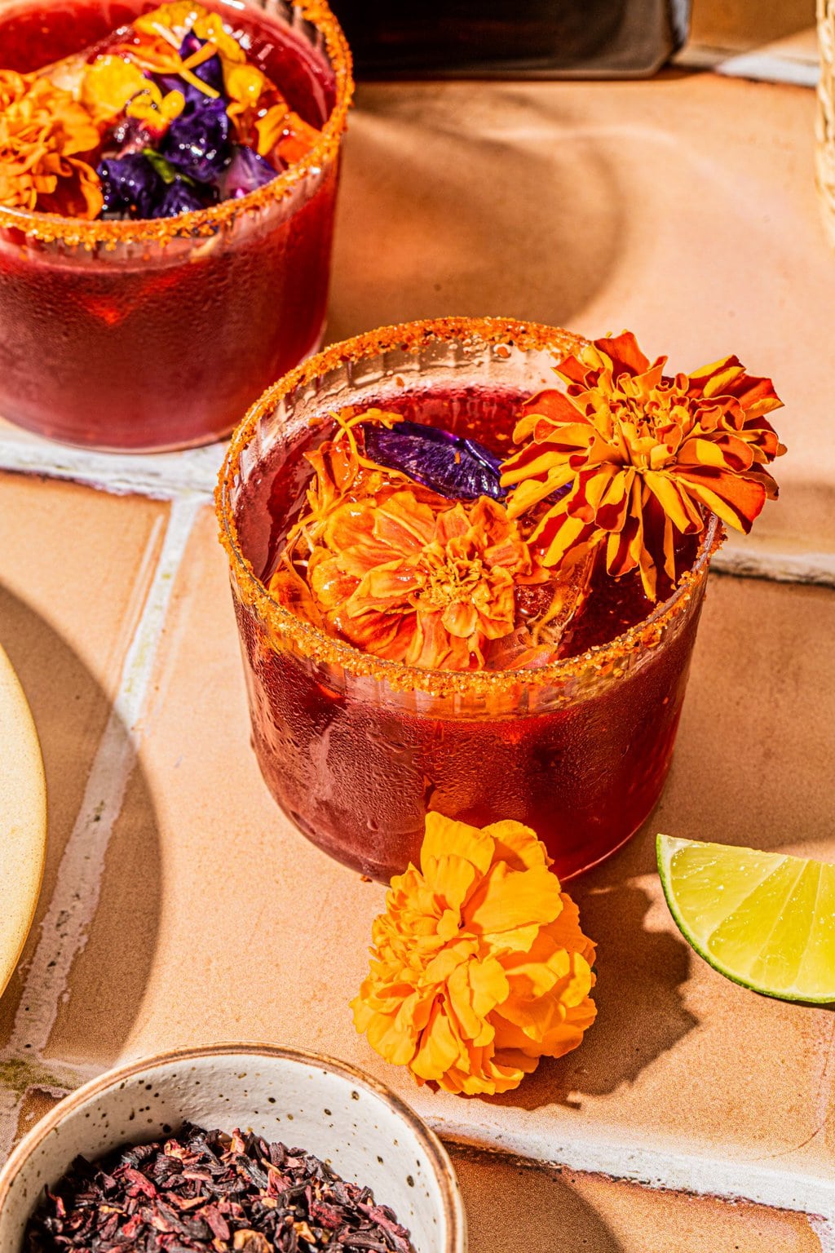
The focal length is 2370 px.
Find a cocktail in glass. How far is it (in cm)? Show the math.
Pixel: (425, 717)
Edges: (320, 356), (563, 878)
Size in pixels = √((563 − 320)² + (878 − 356)²) = 576 px
Physical size ≈ 10.7 cm
Distance = focal length × physical size / size in pixels = 2370 × 10.7 / 576 = 44.0 cm
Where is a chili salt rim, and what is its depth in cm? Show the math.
Pixel: (399, 670)
Edges: (264, 392), (614, 666)
Size in pixels = √((614 − 264)² + (666 − 392)²) = 444 px
Physical size ≈ 7.9 cm
Distance = focal length × physical size / size in pixels = 2370 × 7.9 / 444 = 42.2 cm
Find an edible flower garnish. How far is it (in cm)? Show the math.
Pixel: (477, 961)
Edges: (460, 1091), (495, 823)
Size in pixels = √((495 − 460)² + (1091 − 823)²) = 270 px
Physical size ≈ 4.7 cm
Distance = focal length × physical size / size in pixels = 2370 × 4.7 / 270 = 41.3 cm
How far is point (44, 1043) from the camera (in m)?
0.441
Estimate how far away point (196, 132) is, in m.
0.510
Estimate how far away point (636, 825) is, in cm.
47.2
